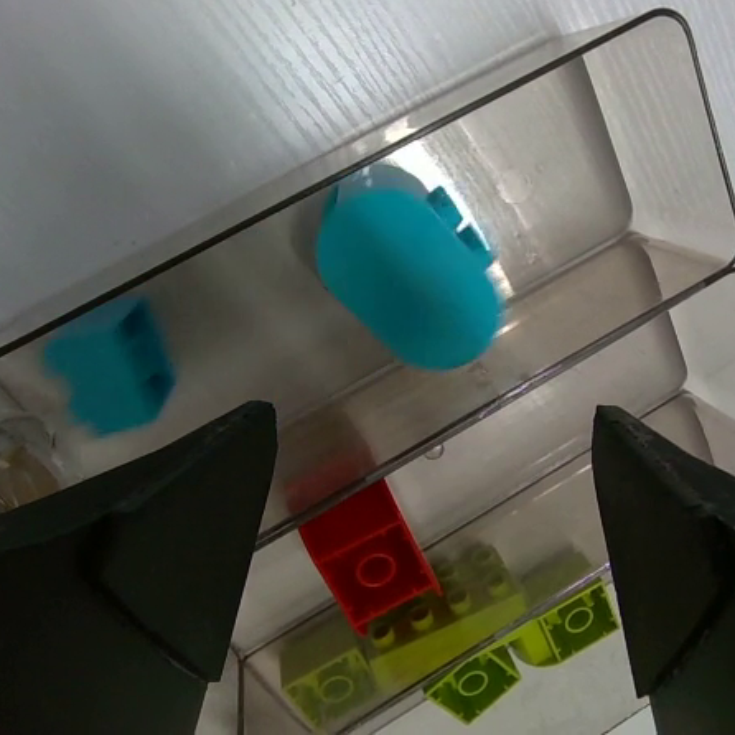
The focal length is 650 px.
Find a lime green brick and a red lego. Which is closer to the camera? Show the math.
Lime green brick: at (325, 673), depth ~ 24.3 cm
Red lego: at (361, 546), depth ~ 21.3 cm
Compare the depths: 21.3 < 24.3
Closer: red lego
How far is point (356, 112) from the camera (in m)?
0.21
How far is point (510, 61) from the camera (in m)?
0.22
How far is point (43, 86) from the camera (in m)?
0.18
